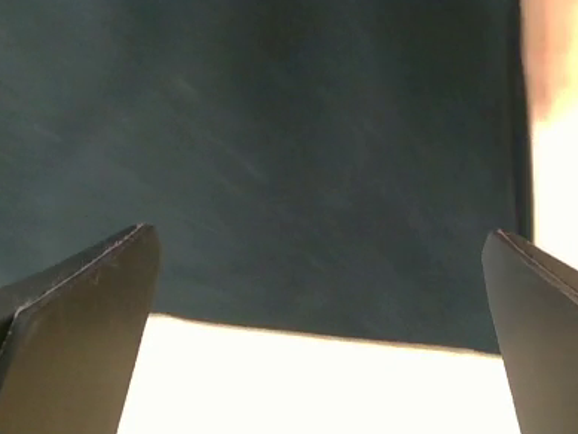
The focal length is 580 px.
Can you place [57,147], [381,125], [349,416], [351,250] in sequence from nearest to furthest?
[381,125] < [351,250] < [57,147] < [349,416]

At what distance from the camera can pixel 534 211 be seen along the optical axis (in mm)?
187

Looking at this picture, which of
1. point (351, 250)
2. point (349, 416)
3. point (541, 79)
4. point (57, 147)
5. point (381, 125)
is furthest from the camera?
point (349, 416)

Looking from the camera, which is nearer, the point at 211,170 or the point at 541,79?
the point at 541,79

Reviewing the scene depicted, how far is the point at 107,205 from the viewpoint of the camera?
252 mm

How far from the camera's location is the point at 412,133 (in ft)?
0.599

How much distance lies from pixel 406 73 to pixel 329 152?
0.130 feet

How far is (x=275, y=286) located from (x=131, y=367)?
0.118 metres

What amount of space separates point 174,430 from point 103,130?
0.680 ft

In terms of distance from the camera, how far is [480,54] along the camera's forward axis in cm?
16.1

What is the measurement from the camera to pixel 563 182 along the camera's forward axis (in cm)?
17.8

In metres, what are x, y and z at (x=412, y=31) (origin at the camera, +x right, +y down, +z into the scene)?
(0.036, -0.054, 0.165)

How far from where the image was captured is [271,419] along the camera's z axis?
31.5cm

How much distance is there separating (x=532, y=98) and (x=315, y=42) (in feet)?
0.223

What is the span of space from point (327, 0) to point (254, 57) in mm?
33

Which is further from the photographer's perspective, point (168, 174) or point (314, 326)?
point (314, 326)

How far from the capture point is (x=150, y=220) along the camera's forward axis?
0.821 ft

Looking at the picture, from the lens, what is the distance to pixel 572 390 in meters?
0.095

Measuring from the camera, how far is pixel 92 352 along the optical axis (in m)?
0.114

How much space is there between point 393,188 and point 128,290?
0.326 ft

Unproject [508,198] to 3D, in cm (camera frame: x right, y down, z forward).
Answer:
(7.1, -0.6, 18.4)

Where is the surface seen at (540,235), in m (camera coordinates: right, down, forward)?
(0.085, 0.006, 0.191)

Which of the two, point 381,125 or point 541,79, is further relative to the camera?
point 381,125
